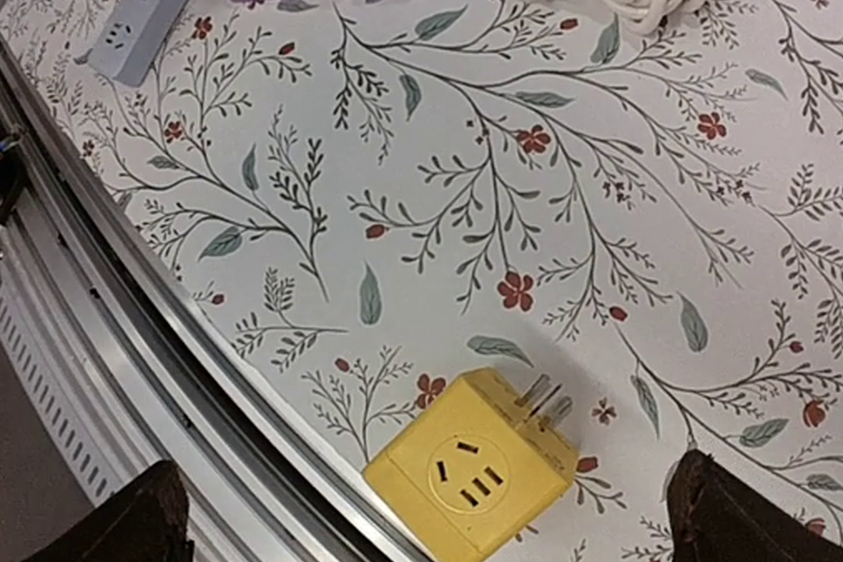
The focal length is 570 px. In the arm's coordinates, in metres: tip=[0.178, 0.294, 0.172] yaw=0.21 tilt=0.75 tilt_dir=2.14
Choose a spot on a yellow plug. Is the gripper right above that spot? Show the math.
Yellow plug: at (483, 461)
Going straight down, the gripper lands at: (527, 419)
Error right in the picture ~ -0.014 m
Error up in the picture ~ -0.013 m
Picture right, in the arm's axes = (cos(yaw), sin(yaw)) = (cos(0.21), sin(0.21)) = (0.978, 0.208)
Picture up, in the arm's axes = (-sin(yaw), cos(yaw)) = (-0.208, 0.978)
Move = error right * picture right + error up * picture up = -0.014 * (0.978, 0.208) + (-0.013) * (-0.208, 0.978) = (-0.011, -0.016) m
Target = tip + move = (0.178, 0.294) + (-0.011, -0.016) = (0.167, 0.278) m
Distance to move = sqrt((-0.011)**2 + (-0.016)**2) = 0.019 m
Lined up (within 0.02 m)? 0.019 < 0.02, so yes
